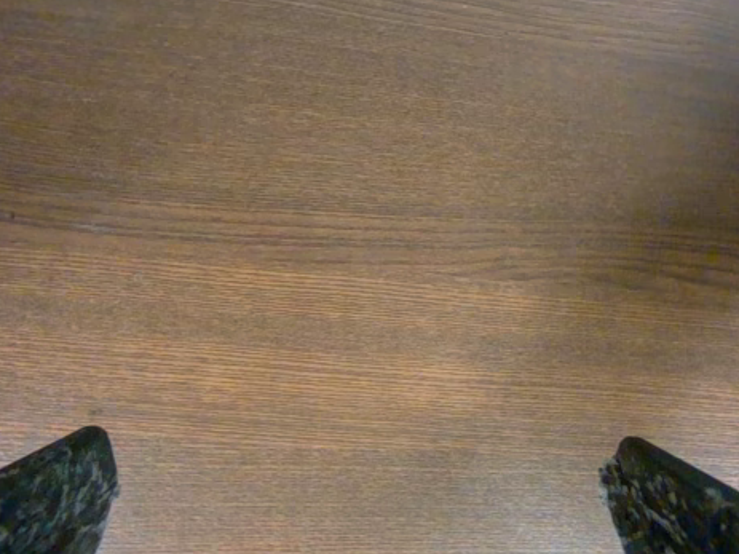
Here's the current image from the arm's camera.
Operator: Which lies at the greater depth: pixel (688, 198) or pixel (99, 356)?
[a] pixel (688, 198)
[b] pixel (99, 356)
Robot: a
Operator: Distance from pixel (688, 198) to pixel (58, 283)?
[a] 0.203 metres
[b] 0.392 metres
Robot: b
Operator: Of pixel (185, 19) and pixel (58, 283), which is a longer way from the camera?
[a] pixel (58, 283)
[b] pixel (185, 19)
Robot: b
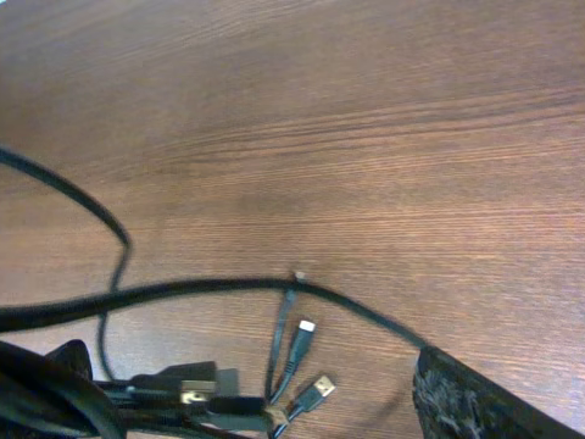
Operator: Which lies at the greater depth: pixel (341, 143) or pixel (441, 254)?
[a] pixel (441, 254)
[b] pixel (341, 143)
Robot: b
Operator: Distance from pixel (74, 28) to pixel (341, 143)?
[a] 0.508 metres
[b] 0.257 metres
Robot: a
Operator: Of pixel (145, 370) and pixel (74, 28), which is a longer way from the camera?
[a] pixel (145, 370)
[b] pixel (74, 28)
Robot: b
